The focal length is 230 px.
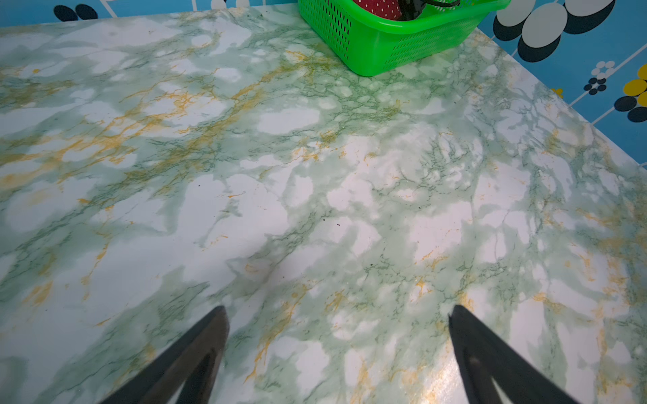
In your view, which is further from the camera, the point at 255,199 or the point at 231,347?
the point at 255,199

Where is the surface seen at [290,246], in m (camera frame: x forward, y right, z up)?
(0.223, -0.042, -0.051)

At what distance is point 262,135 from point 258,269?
0.497ft

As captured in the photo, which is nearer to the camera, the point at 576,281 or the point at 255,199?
the point at 255,199

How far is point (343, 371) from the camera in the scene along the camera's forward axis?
186 millimetres

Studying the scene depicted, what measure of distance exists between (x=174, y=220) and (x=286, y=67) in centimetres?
25.6

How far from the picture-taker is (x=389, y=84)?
0.38 meters

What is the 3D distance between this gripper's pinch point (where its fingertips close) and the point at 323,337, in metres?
0.12

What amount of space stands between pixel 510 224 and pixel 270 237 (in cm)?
30.1

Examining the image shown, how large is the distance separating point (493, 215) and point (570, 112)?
1.260ft

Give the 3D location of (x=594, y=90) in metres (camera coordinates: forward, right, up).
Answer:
(0.461, 0.535, 0.192)

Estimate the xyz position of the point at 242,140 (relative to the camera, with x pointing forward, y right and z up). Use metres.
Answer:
(0.269, -0.108, 0.056)

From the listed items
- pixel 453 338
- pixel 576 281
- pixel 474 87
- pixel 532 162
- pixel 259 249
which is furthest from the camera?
pixel 474 87

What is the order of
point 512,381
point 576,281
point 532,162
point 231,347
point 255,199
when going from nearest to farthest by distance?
point 512,381, point 231,347, point 255,199, point 576,281, point 532,162

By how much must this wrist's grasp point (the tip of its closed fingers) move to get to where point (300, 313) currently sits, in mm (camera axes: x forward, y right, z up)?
(103, -29, -50)

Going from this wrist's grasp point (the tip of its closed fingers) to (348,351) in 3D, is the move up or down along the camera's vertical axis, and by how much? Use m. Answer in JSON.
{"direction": "down", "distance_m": 0.078}

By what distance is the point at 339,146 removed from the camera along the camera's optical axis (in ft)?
0.97

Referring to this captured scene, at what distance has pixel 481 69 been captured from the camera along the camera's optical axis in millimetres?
474

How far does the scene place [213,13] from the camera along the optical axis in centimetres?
37.0

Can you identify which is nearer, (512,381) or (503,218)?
(512,381)

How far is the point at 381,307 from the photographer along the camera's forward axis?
0.21m

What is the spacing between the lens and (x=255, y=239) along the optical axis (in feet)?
0.72

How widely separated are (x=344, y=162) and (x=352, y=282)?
0.14 m

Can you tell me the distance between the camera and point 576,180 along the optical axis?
36.7 cm

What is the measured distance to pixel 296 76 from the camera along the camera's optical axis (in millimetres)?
342

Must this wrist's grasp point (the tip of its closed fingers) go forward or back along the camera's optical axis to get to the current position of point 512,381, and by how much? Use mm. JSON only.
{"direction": "back", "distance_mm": 33}

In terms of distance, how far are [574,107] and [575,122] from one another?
0.201ft
